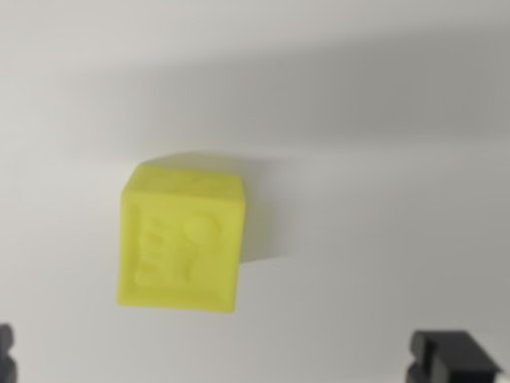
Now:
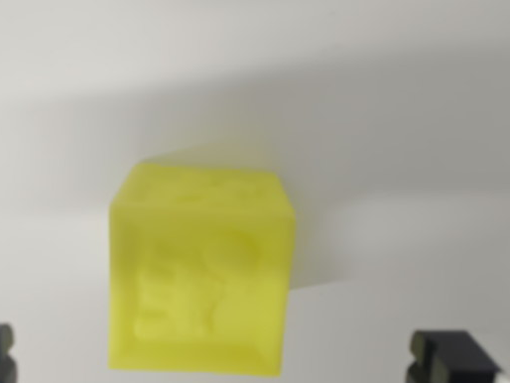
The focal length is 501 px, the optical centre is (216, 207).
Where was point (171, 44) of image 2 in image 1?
[166, 81]
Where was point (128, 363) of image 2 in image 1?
[130, 301]
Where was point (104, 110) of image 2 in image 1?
[116, 126]
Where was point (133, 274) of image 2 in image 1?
[135, 240]
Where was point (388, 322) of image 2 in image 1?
[321, 288]
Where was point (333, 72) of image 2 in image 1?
[281, 105]
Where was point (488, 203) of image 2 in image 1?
[392, 202]
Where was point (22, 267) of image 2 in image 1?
[51, 239]
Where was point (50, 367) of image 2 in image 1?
[68, 316]
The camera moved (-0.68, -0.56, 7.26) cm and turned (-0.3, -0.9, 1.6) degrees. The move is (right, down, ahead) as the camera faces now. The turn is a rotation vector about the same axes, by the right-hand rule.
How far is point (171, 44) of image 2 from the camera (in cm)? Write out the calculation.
Same point in image 1: (166, 81)
Lens distortion: small
Corrected for the turn = (166, 81) rotated by (0.3, 0.9, -1.6) degrees = (170, 80)
Disparity in y = 80 - 44 = 36 px
Pixels from centre = 80 - 207 = -127 px
Depth = (focal length * move down - pixels from centre * move ahead) / disparity = (501 * (-0.56) - (-127) * 7.26) / 36 = (-280.56 - (-922.02)) / 36 = 641.46 / 36 = 17.8 cm
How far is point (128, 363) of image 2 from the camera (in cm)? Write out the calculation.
Same point in image 1: (130, 301)
Lens distortion: small
Corrected for the turn = (130, 301) rotated by (0.3, 0.9, -1.6) degrees = (141, 300)
Disparity in y = 300 - 363 = -63 px
Pixels from centre = 300 - 207 = 93 px
Depth = (focal length * move down - pixels from centre * move ahead) / disparity = (501 * (-0.56) - 93 * 7.26) / (-63) = (-280.56 - 675.18) / (-63) = -955.74 / (-63) = 15.2 cm
